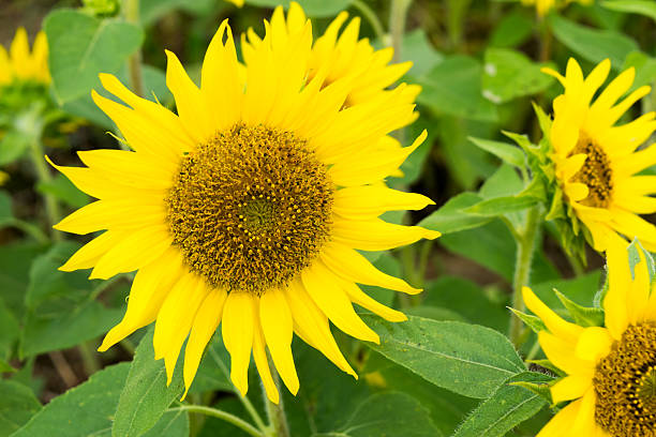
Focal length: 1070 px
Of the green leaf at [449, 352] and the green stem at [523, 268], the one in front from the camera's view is the green leaf.
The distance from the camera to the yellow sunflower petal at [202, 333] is 53.2 cm.
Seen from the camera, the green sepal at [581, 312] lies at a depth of 50.9 cm.
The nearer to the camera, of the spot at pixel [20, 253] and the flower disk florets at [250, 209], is the flower disk florets at [250, 209].
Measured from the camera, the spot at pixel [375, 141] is 54.2 cm away.
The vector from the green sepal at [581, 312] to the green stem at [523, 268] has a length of 17.3 cm.
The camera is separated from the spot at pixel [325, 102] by 53.7 cm.
